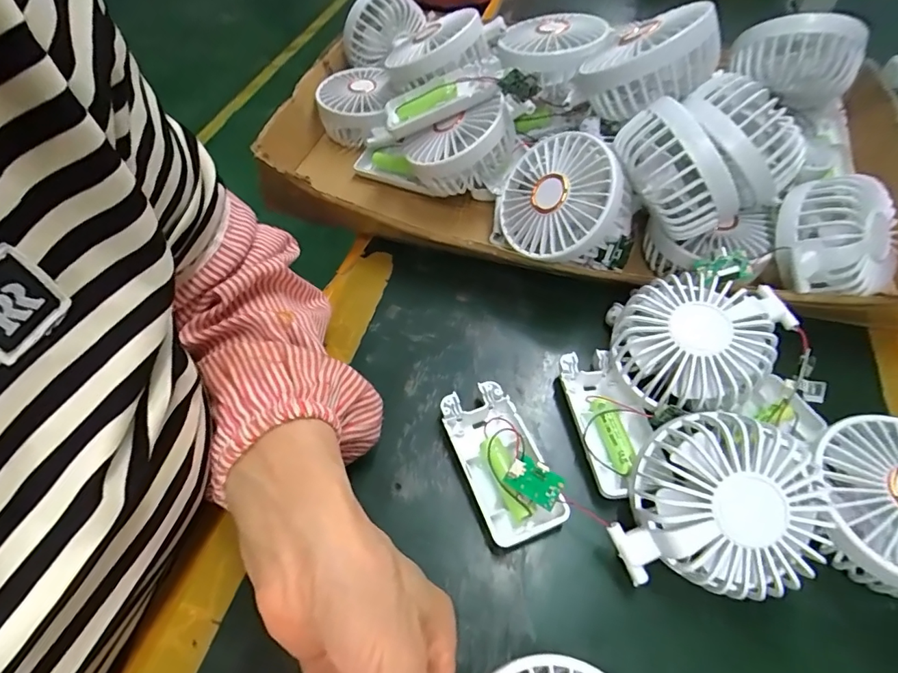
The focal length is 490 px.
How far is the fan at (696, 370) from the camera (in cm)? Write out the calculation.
Opposite edges: (585, 453), (779, 298)
Real span ~ 15.2 cm
Span in the image = sqrt((779 - 585)**2 + (453 - 298)**2) = 248 px
Depth = focal length * real span / span in the image = 490 * 15.2 / 248 = 30.0 cm
